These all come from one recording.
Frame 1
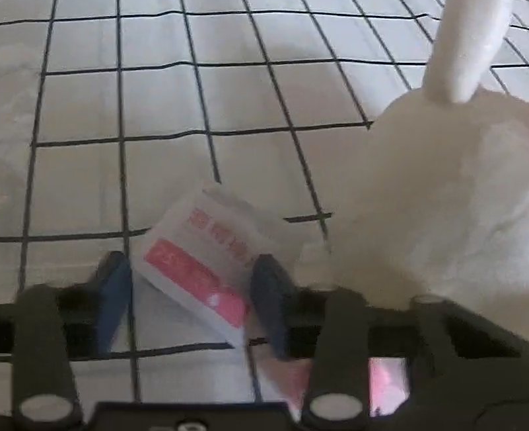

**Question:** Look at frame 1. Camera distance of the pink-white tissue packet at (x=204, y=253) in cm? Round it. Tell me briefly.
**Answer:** The pink-white tissue packet at (x=204, y=253) sits about 16 centimeters away.

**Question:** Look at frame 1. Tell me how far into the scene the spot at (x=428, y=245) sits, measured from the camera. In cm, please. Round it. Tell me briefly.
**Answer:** About 12 centimeters from the camera.

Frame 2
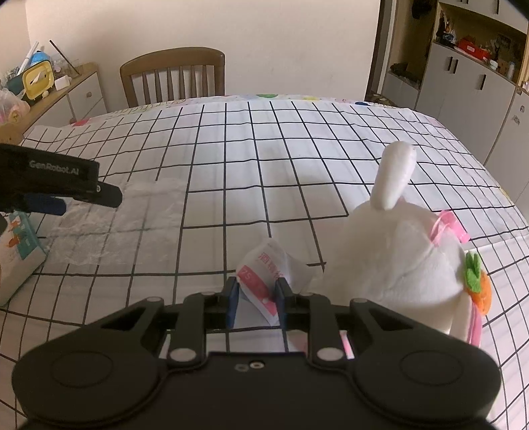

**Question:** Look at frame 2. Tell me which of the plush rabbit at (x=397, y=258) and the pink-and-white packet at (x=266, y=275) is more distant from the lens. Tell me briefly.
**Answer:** I think the pink-and-white packet.

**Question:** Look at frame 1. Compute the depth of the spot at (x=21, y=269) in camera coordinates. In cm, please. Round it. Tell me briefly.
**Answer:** It's about 16 centimeters away.

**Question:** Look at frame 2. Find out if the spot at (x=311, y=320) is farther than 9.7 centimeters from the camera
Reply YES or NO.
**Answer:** NO

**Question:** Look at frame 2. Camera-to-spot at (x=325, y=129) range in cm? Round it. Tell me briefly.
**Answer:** Estimated at 34 centimeters.

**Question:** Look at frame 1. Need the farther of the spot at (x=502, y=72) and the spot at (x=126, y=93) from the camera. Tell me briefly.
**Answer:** The spot at (x=502, y=72), by depth.

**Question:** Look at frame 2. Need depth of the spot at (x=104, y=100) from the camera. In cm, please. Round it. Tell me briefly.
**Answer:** About 89 centimeters from the camera.

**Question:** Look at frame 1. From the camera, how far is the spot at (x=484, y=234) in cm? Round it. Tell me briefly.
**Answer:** I'd estimate 11 centimeters.

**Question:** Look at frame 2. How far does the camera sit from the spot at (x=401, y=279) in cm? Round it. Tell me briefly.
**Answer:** Depth: 10 centimeters.

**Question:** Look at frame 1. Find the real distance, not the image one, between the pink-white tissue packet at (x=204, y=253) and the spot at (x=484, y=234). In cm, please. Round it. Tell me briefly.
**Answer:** Roughly 9 centimeters in a straight line.

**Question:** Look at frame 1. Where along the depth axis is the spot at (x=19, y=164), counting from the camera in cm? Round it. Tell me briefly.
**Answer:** It's about 18 centimeters away.

